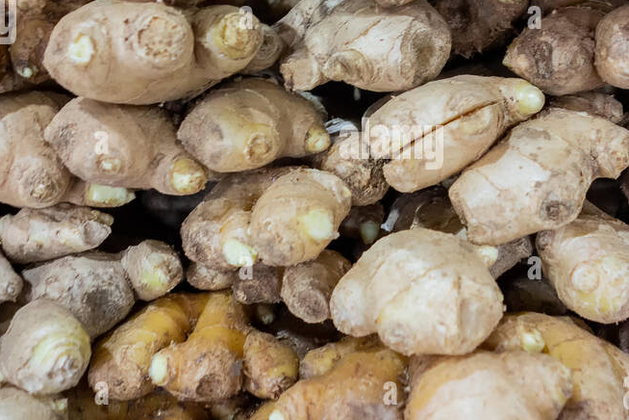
1. please estimate depth for the large ginger root located at (149, 49)
Measure in millimeters.
373
